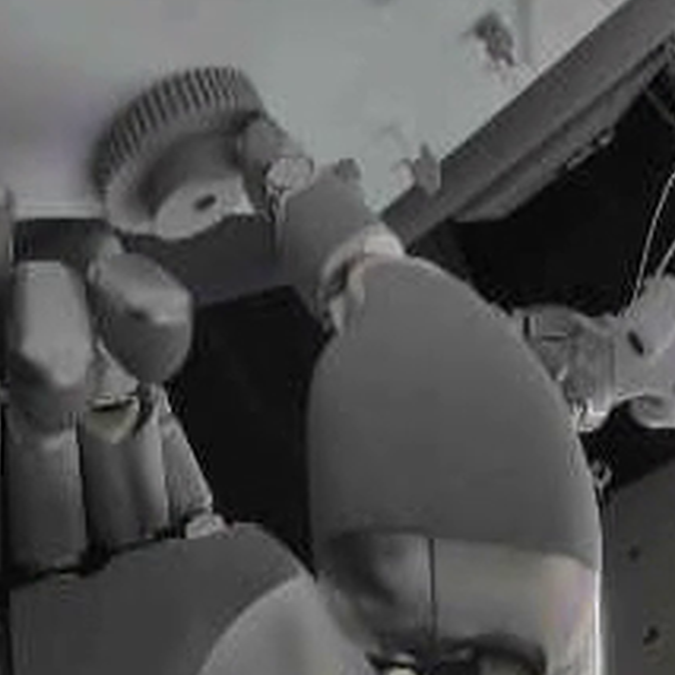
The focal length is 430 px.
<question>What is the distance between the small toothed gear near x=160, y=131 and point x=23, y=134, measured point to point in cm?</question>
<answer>3.6 cm.</answer>
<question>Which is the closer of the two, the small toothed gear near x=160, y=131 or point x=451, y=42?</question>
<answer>The small toothed gear near x=160, y=131.</answer>
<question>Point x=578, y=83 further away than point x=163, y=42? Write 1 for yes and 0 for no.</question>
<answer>1</answer>
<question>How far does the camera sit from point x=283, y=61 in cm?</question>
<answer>12.4 cm.</answer>
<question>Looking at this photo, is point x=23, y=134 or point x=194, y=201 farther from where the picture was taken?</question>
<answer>Point x=194, y=201.</answer>
